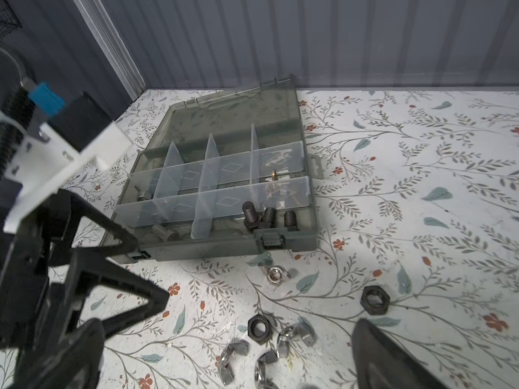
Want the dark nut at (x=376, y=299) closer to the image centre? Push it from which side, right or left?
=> right
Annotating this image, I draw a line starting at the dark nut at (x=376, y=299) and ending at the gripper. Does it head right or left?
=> left
